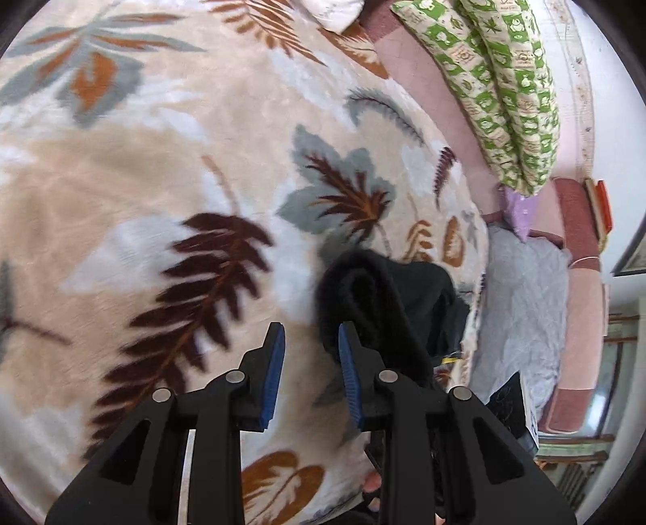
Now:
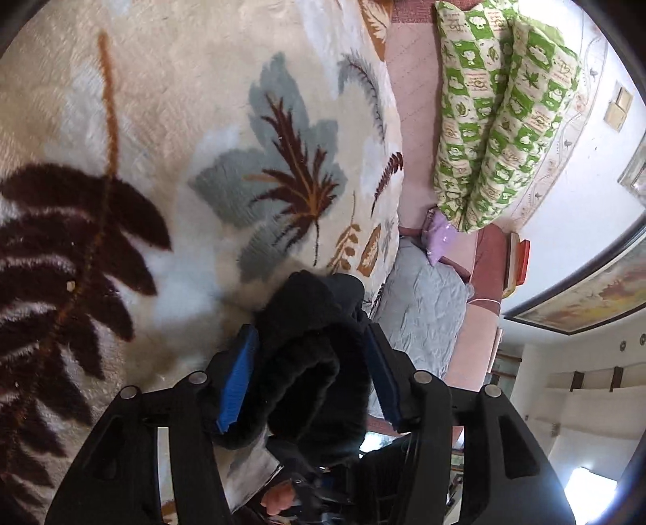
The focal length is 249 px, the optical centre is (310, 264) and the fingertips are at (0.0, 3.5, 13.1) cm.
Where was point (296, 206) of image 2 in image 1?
[355, 215]
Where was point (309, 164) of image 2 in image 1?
[353, 185]
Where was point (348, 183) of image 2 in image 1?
[398, 188]
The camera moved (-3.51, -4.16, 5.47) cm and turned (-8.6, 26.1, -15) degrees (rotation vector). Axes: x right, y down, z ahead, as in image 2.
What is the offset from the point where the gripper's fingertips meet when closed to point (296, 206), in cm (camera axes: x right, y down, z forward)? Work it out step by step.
Match in image 1: (355, 215)
Lens distortion: small
Corrected for the turn = (355, 215) rotated by (8.6, -26.1, 15) degrees = (257, 173)
Shift in x = 257 − 296 = -39 px
Pixels from centre = 257 − 310 = -53 px
Depth = (focal length × move right − pixels from centre × move ahead) / shift = (249 × (-3.51) − (-53) × 5.47) / (-39) = (-873.99 − (-289.91)) / (-39) = -584.08 / (-39) = 15.0 cm
Right of the camera = (x − centre x) × depth / focal length = (296 − 310) × 15.0 / 249 = -0.8 cm
Down from the camera = (y − centre y) × depth / focal length = (206 − 264) × 15.0 / 249 = -3.5 cm
From the fingertips = (right, down, depth) − fingertips = (-0.8, -3.5, 15.0) − (0.0, 3.5, 13.1) = (-0.8, -7.0, 1.9) cm
If I closed now, would that point be between the fingertips? no
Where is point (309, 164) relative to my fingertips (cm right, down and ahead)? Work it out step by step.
Match in image 1: (353, 185)
Lens distortion: too large to triangulate
Depth ≈ 15.5 cm
Right of the camera ≈ -0.1 cm
Down from the camera ≈ -6.6 cm
From the fingertips = (right, down, depth) − fingertips = (-0.1, -6.6, 15.5) − (0.0, 3.5, 13.1) = (-0.1, -10.1, 2.4) cm
If I closed now, would that point be between the fingertips? no
